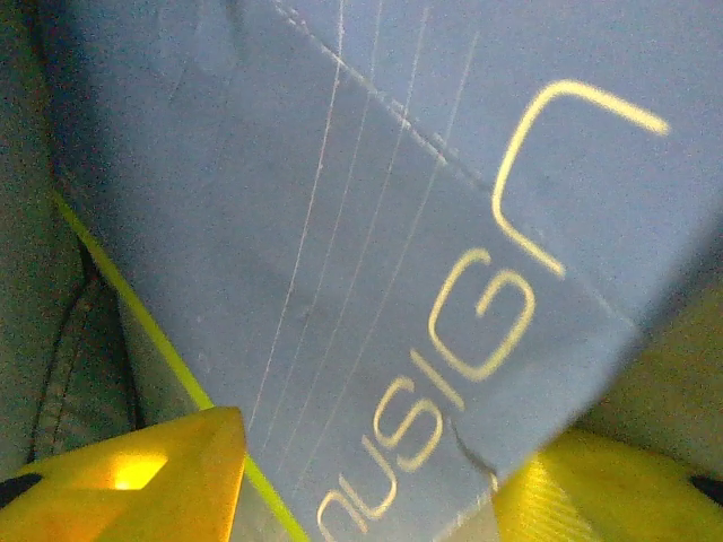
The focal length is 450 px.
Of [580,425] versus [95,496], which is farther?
[580,425]

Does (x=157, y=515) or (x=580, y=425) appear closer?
(x=157, y=515)

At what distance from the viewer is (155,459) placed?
0.234 feet

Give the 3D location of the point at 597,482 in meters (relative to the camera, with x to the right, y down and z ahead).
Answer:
(0.034, 0.030, 0.063)

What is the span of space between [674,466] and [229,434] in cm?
7.5

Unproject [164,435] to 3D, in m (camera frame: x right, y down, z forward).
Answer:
(-0.034, 0.029, 0.077)

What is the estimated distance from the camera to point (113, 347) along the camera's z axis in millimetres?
225

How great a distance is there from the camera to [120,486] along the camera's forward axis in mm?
74

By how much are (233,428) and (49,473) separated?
3.1 centimetres

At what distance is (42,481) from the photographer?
0.062 meters

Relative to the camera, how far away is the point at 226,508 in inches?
3.34

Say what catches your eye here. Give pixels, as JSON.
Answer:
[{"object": "blue book", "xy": [373, 226]}]

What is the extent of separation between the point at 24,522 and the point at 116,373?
191 millimetres

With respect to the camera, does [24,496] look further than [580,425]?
No

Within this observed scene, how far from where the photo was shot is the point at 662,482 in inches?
2.48

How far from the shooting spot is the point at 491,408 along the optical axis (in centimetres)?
8.6

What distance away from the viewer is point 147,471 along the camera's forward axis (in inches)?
2.85
